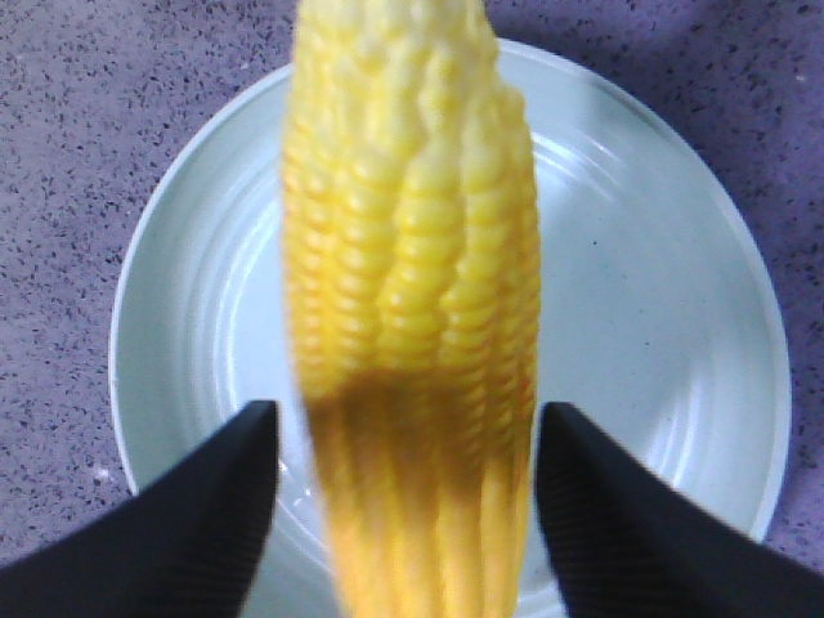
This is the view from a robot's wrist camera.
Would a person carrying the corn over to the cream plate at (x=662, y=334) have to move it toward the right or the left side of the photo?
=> right
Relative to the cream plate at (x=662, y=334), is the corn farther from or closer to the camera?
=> closer
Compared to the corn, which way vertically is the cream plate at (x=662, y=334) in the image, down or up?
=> down
